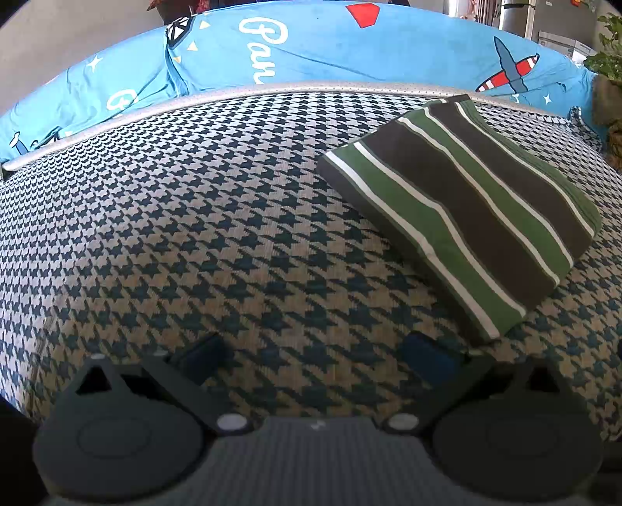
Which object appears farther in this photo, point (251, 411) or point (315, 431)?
point (251, 411)

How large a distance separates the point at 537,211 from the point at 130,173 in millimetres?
420

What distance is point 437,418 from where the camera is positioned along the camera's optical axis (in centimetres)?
5.9

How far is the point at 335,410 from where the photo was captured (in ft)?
0.415

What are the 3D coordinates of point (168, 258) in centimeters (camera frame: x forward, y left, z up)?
(19.4, 11.0, 0.7)

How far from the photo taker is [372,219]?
0.199 m

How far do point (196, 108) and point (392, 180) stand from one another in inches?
14.50

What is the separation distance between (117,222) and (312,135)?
0.741 feet

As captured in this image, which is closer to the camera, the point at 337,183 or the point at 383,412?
the point at 383,412

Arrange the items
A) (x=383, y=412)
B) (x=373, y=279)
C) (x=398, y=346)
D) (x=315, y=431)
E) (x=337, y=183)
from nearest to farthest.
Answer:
1. (x=315, y=431)
2. (x=383, y=412)
3. (x=398, y=346)
4. (x=373, y=279)
5. (x=337, y=183)

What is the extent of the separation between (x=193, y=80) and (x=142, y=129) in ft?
0.426

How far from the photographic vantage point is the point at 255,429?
5.6 centimetres

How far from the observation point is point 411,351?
0.424ft

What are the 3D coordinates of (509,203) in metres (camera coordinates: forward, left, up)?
(0.181, -0.145, 0.049)

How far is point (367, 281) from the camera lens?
0.573ft

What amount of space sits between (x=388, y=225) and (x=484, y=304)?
0.260ft

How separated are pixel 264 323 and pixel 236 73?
451 mm

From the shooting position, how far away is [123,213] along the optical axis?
0.778 feet

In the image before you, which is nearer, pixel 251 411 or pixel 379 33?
pixel 251 411

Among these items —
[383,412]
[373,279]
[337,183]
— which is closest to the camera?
[383,412]

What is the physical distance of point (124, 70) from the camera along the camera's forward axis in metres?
0.361

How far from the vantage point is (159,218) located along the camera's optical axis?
22.6 cm

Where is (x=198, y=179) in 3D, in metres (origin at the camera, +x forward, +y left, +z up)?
(0.263, 0.120, 0.089)
